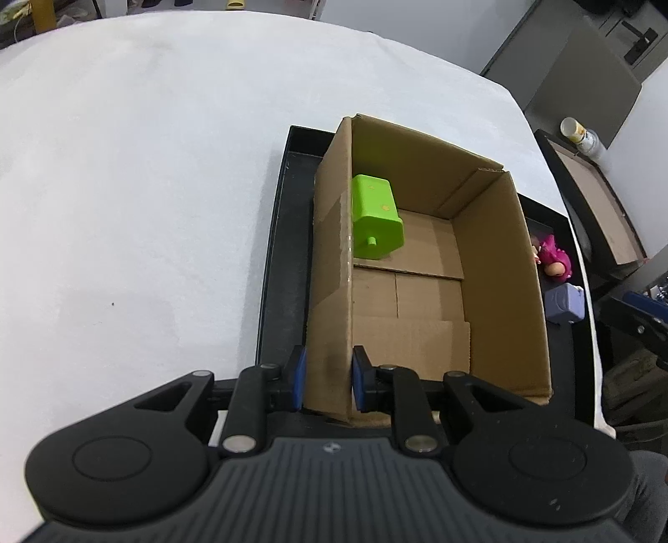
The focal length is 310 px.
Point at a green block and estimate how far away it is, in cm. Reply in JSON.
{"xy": [375, 217], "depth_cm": 22.4}
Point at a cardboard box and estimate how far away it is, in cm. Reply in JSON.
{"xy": [496, 267], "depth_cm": 23.7}
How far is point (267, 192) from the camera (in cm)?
28.0
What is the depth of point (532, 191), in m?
0.42
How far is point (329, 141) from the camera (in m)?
0.29
